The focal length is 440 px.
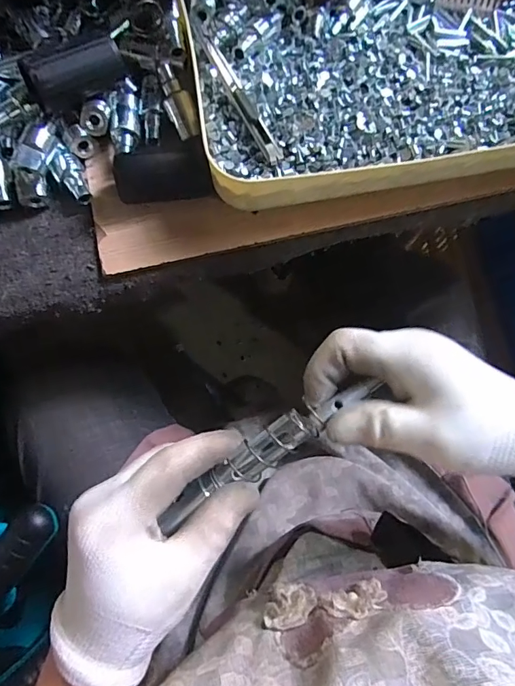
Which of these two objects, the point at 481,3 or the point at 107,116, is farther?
the point at 481,3

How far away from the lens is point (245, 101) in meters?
0.296

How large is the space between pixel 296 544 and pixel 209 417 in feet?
1.800

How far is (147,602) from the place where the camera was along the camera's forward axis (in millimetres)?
213

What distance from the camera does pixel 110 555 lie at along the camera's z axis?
20.9 centimetres

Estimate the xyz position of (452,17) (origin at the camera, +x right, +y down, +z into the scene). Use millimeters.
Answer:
(158, -265, 360)

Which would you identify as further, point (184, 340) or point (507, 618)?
point (184, 340)

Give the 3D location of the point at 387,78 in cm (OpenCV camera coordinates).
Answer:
(9.6, -19.4, 32.5)

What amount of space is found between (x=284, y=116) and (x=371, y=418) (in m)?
0.213

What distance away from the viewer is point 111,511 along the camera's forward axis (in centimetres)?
21.5

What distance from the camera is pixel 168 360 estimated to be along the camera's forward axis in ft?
2.813

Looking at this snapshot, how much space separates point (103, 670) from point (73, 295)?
0.735 feet

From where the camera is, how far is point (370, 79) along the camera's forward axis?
0.324m

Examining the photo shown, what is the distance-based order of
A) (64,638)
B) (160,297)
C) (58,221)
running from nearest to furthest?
(64,638) → (58,221) → (160,297)

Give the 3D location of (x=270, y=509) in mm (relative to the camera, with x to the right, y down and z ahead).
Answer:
(13, 160, 426)

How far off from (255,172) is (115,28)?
6.12 inches

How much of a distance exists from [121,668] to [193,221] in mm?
268

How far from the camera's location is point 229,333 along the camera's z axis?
3.064ft

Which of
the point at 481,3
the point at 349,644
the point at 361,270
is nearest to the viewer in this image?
the point at 349,644

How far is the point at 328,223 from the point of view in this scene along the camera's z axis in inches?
12.84

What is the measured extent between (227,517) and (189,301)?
72.9cm

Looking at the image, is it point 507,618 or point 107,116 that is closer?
point 507,618

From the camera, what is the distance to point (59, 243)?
1.051 ft
